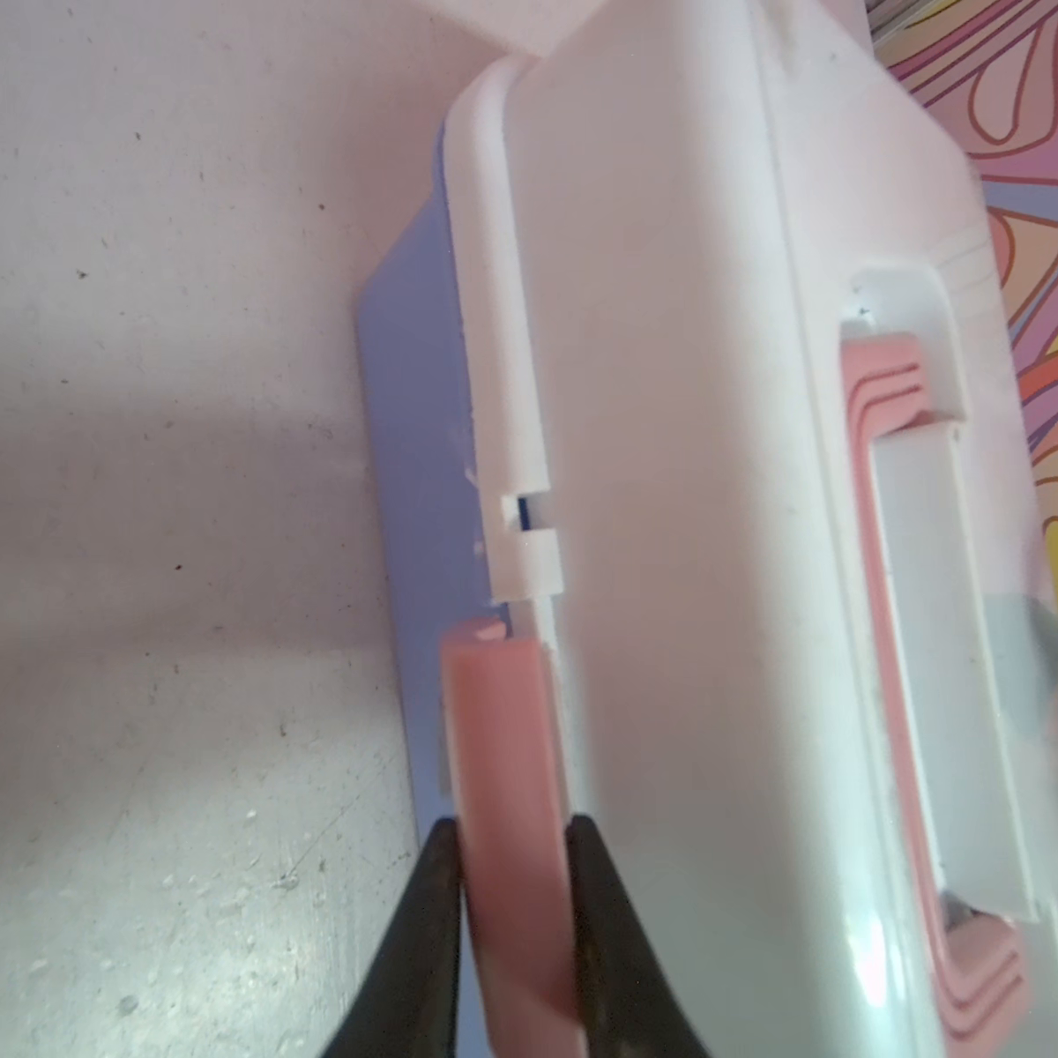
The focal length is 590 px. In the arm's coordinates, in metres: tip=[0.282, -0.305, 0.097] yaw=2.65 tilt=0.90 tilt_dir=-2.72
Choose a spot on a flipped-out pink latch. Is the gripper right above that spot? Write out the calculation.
Flipped-out pink latch: pixel (979, 975)
Spot straight below the gripper: (309, 775)
Gap right in the image: about 0.076 m
Gap up in the image: about -0.023 m
Image right, in the arm's axes = (cos(yaw), sin(yaw)) = (cos(2.65), sin(2.65)) = (-0.882, 0.472)
Image up, in the arm's axes = (-sin(yaw), cos(yaw)) = (-0.472, -0.882)
Move = gap right * image right + gap up * image up = 0.076 * (-0.882, 0.472) + (-0.023) * (-0.472, -0.882) = (-0.056, 0.056) m
Goal = tip + move = (0.282, -0.305) + (-0.056, 0.056) = (0.226, -0.249) m
Length of the move = sqrt((-0.056)^2 + 0.056^2) = 0.079 m
Lined up (within 0.02 m)? 0.079 >= 0.02, so no
